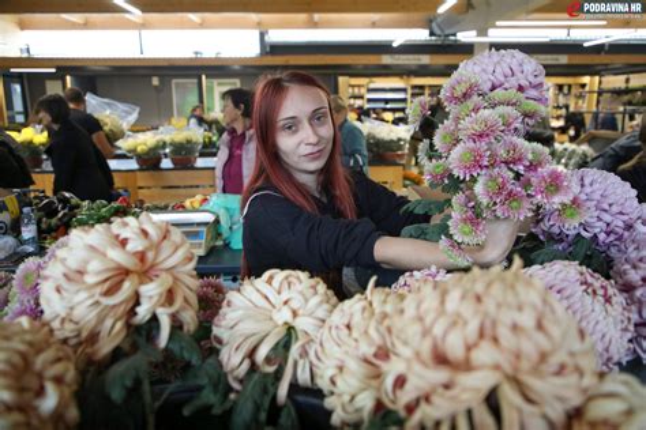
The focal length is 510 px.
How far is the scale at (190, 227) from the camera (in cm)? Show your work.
Endpoints: (152, 211), (204, 255)
Physical size ≈ 33.4 cm
Apparent size = √((204 - 152)² + (255 - 211)²) = 68 px
Distance = focal length × physical size / apparent size = 510 × 33.4 / 68 = 250.5 cm
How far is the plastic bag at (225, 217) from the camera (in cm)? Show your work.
Endpoints: (232, 194), (232, 249)
Physical size ≈ 29.5 cm
Apparent size = 249 - 194 = 55 px
Distance = focal length × physical size / apparent size = 510 × 29.5 / 55 = 273.5 cm
